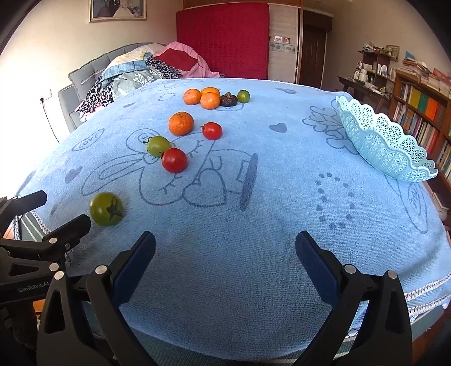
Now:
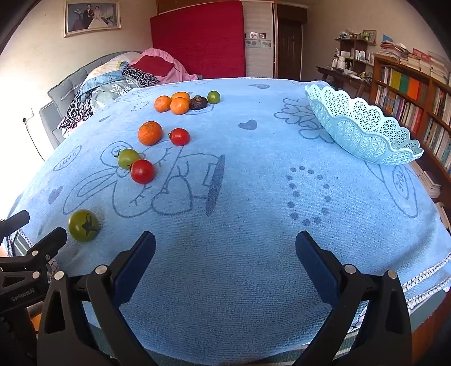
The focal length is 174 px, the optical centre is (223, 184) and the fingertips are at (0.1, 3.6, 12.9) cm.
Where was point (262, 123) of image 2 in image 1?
[291, 127]
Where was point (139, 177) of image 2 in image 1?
[170, 166]
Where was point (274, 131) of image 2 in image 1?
[303, 137]
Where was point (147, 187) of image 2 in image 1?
[178, 177]
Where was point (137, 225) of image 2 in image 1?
[166, 214]
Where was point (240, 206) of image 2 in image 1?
[273, 205]
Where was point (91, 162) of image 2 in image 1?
[115, 146]
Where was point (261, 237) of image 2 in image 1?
[292, 236]
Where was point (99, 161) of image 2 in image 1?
[124, 146]
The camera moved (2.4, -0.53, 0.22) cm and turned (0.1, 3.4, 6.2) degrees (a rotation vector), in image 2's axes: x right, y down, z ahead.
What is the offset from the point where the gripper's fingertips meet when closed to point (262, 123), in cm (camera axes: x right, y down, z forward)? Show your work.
In image 1: (291, 127)
Lens distortion: too large to triangulate
Estimated depth ≈ 27.2 cm
Right of the camera ≈ 6.5 cm
Down from the camera ≈ -10.2 cm
From the fingertips = (right, down, depth) − fingertips = (6.5, -10.2, 27.2) − (0.1, 3.6, 12.9) = (6.4, -13.8, 14.3) cm
If I closed now, would that point be between the fingertips? no
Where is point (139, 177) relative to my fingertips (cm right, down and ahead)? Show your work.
In image 1: (170, 166)
Lens distortion: too large to triangulate
Estimated depth ≈ 17.8 cm
Right of the camera ≈ -9.4 cm
Down from the camera ≈ -0.8 cm
From the fingertips = (right, down, depth) − fingertips = (-9.4, -0.8, 17.8) − (0.1, 3.6, 12.9) = (-9.5, -4.4, 4.9) cm
If I closed now, would that point be between the fingertips? no
